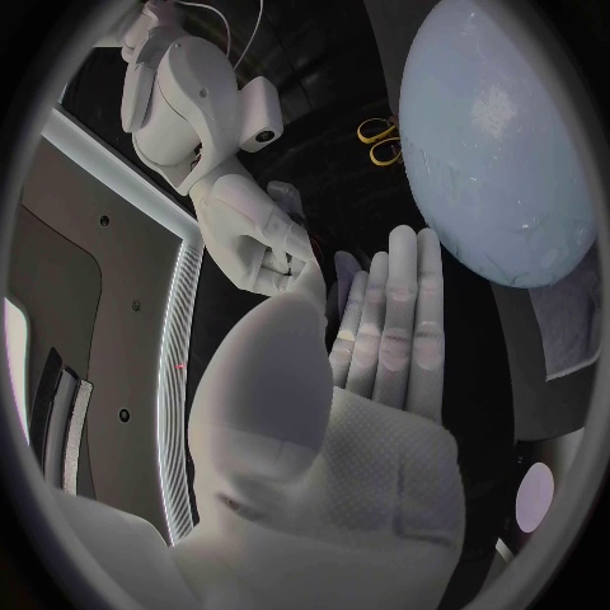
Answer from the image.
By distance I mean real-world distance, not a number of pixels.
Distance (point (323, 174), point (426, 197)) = 37.2 inches
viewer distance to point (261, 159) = 40.3 inches
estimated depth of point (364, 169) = 29.6 inches
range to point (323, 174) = 34.1 inches
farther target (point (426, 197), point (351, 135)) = Point (351, 135)
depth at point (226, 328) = 40.4 inches
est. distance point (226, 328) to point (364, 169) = 42.5 inches
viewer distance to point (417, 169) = 3.3 inches
